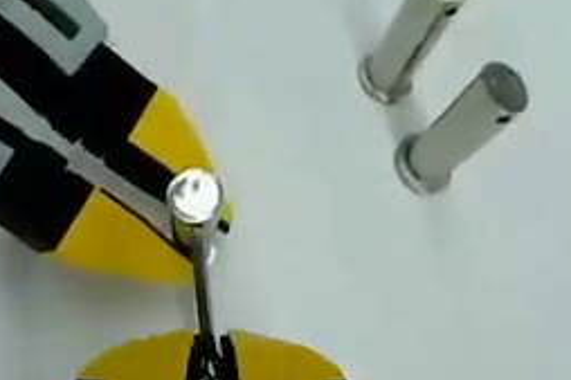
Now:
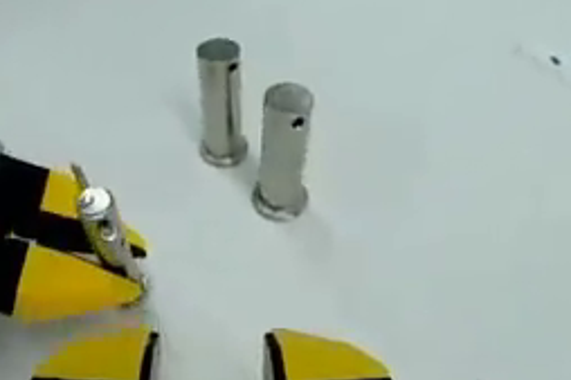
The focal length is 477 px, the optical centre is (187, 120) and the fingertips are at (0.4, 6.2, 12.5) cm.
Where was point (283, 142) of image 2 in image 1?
[472, 127]
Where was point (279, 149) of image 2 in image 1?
[463, 131]
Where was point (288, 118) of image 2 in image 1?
[497, 110]
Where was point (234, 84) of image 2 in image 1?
[440, 27]
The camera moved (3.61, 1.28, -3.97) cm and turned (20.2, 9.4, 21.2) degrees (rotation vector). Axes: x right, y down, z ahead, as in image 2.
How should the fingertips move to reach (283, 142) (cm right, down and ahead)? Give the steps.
Match in image 1: (472, 127)
Lens distortion: too large to triangulate
Depth by eye ~ 18.3 cm
Right of the camera = (x - centre x) * depth / focal length = (283 - 187) * 18.3 / 477 = 3.7 cm
Down from the camera = (y - centre y) * depth / focal length = (142 - 120) * 18.3 / 477 = 0.8 cm
Offset = (right, down, depth) - fingertips = (3.7, 0.8, 18.3) - (0.4, 6.2, 12.5) = (3.3, -5.4, 5.8) cm
Would closing now pinch that exact spot? no
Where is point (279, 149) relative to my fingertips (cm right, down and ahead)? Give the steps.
Match in image 1: (463, 131)
Lens distortion: too large to triangulate
Depth by eye ~ 18.7 cm
Right of the camera = (x - centre x) * depth / focal length = (279 - 187) * 18.7 / 477 = 3.6 cm
Down from the camera = (y - centre y) * depth / focal length = (149 - 120) * 18.7 / 477 = 1.1 cm
Offset = (right, down, depth) - fingertips = (3.6, 1.1, 18.7) - (0.4, 6.2, 12.5) = (3.2, -5.1, 6.2) cm
Would closing now pinch that exact spot? no
